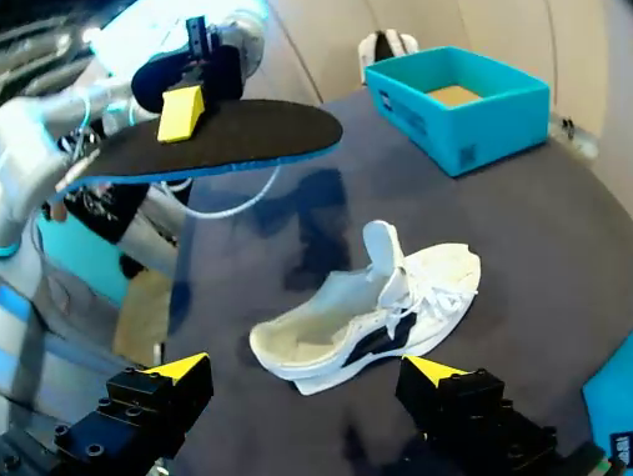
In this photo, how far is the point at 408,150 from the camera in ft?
1.72

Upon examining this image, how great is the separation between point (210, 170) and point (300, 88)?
1987 millimetres

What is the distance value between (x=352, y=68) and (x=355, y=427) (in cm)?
210.2

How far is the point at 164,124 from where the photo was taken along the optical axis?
132mm

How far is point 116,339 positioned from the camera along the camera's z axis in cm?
171.2

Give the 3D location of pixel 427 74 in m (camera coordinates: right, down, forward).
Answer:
(0.326, -0.487, 0.614)

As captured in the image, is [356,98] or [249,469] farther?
[356,98]

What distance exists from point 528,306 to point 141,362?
6.901ft

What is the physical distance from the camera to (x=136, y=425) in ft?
0.14

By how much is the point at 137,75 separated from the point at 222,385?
42.8 centimetres

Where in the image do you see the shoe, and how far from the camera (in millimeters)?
(371, 319), 232 millimeters

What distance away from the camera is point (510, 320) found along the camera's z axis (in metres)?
0.26

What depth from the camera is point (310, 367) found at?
0.25 m

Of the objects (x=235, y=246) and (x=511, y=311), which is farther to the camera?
(x=235, y=246)

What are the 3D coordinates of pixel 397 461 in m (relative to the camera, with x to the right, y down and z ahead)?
(0.097, 0.250, 0.208)

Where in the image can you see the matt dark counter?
[563, 257]

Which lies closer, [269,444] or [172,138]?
[172,138]

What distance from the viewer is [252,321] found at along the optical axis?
407 mm

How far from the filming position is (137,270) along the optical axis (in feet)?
7.12
